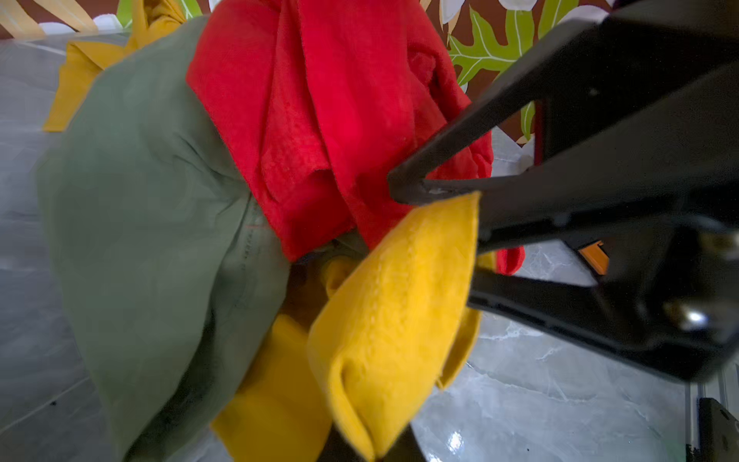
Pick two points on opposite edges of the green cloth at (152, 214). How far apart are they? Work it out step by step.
True size ≈ 16.3 cm
Edges: (104, 72), (219, 410)
Size in pixels = sqrt((219 - 104)^2 + (410 - 72)^2) = 357 px
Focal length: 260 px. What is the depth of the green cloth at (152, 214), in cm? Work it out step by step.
Distance from the camera = focal length * true size / size in pixels = 260 * 16.3 / 357 = 11.9 cm
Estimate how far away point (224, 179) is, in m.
0.131
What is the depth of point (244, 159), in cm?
10.9
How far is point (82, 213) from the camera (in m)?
0.120
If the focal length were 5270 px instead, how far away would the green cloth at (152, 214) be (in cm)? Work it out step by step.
Distance from the camera = focal length * true size / size in pixels = 5270 * 16.3 / 357 = 240.6 cm
